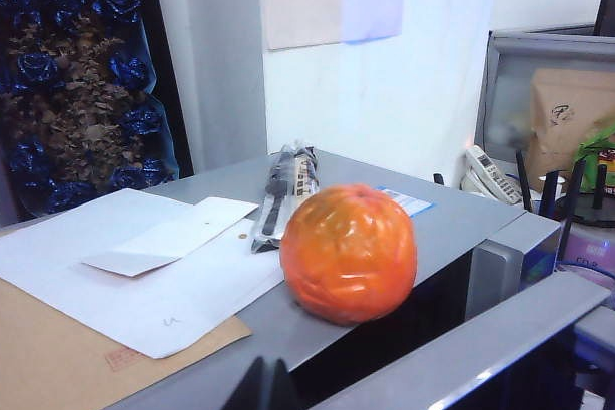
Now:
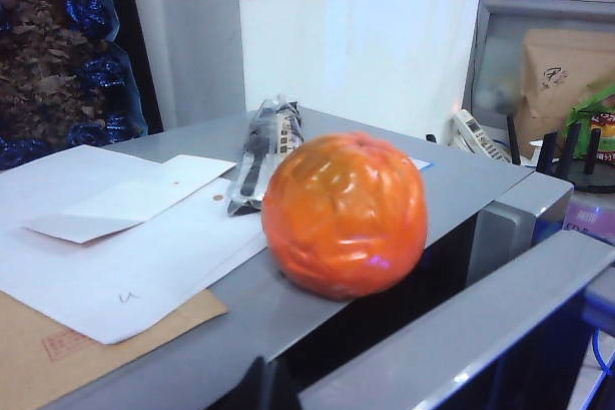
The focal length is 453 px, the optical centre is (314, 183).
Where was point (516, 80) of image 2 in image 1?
[527, 117]
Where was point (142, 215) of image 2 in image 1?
[180, 251]
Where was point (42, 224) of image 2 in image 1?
[98, 259]
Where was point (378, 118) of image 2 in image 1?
[391, 156]
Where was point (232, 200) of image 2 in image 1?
[256, 239]
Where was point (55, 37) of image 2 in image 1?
[101, 92]
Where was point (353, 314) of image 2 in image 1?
[356, 337]
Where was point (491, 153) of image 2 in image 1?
[503, 188]
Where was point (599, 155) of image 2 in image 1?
[607, 190]
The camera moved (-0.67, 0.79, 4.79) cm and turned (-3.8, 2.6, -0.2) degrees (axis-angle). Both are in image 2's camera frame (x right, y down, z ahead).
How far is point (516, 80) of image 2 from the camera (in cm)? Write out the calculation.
Match in image 1: (527, 117)
Lens distortion: small
Without the rotation = (527, 117) rotated by (3.8, -2.6, 0.2) degrees = (505, 88)
Shift in x = 505 - 516 = -11 px
Pixels from centre = 505 - 314 = 191 px
Depth = (focal length * move right - pixels from centre * move ahead) / shift = (453 * (-0.67) - 191 * 4.79) / (-11) = (-303.51 - 914.89) / (-11) = -1218.4 / (-11) = 110.8 cm
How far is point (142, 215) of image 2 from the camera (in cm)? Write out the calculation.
Match in image 1: (180, 251)
Lens distortion: small
Without the rotation = (180, 251) rotated by (3.8, -2.6, 0.2) degrees = (158, 221)
Shift in x = 158 - 142 = 16 px
Pixels from centre = 158 - 314 = -156 px
Depth = (focal length * move right - pixels from centre * move ahead) / shift = (453 * (-0.67) - (-156) * 4.79) / 16 = (-303.51 - (-747.24)) / 16 = 443.73 / 16 = 27.7 cm
